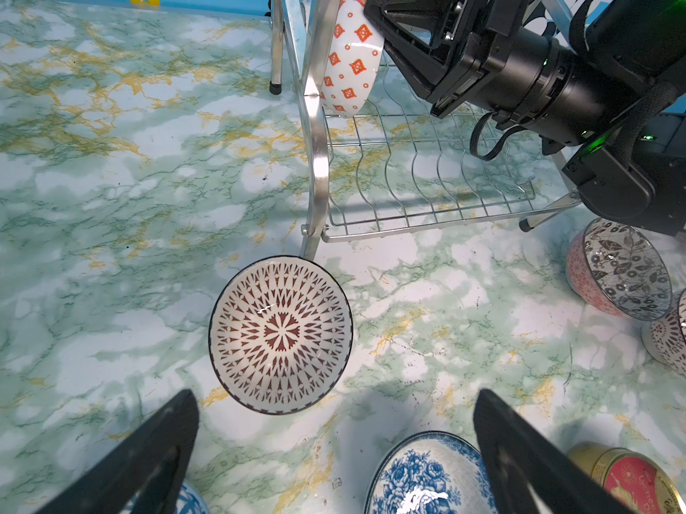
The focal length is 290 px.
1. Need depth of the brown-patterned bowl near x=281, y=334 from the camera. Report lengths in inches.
About 10.9 in.
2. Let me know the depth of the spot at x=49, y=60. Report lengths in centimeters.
It's roughly 31.4 cm from the lens.
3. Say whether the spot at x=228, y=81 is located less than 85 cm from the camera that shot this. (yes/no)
Yes
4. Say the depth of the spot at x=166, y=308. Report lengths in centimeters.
About 27.0 cm from the camera.
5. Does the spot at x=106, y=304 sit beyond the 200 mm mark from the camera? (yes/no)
Yes
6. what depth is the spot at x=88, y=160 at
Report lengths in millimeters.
Approximately 291 mm.
